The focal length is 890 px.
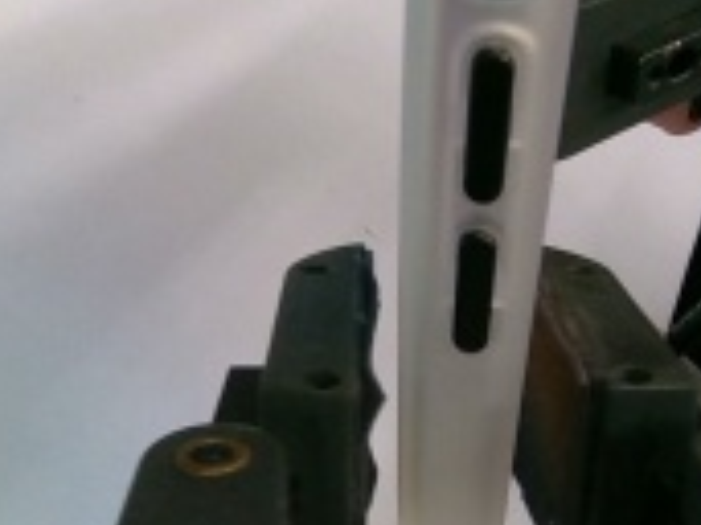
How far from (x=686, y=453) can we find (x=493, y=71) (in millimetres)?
38

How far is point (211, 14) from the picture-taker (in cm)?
30.9

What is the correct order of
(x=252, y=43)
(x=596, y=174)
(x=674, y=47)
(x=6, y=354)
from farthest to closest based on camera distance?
(x=596, y=174), (x=252, y=43), (x=6, y=354), (x=674, y=47)

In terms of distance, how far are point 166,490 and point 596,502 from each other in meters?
0.038

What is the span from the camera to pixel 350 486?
0.264 feet

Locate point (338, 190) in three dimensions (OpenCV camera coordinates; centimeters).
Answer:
(-0.4, -2.3, 29.6)

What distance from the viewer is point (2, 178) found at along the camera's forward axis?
0.225 metres

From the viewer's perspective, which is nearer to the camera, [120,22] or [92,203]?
[92,203]

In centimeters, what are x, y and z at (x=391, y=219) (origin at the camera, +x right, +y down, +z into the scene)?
(1.4, -1.4, 30.4)

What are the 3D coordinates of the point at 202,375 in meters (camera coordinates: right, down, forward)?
(-0.037, 0.029, 0.225)

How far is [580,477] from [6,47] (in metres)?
0.219

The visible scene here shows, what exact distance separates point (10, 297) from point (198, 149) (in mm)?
82

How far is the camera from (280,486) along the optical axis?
0.071 meters

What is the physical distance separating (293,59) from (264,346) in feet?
0.405

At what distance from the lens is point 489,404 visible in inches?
3.37

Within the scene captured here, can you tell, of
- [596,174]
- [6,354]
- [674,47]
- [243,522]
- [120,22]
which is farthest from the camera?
[596,174]

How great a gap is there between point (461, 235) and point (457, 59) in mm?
15

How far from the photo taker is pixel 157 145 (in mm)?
261

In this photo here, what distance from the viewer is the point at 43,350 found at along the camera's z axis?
0.205 m

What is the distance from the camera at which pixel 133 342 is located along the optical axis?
0.721 ft

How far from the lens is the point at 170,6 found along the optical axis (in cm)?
29.9

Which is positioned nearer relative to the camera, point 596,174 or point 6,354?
point 6,354
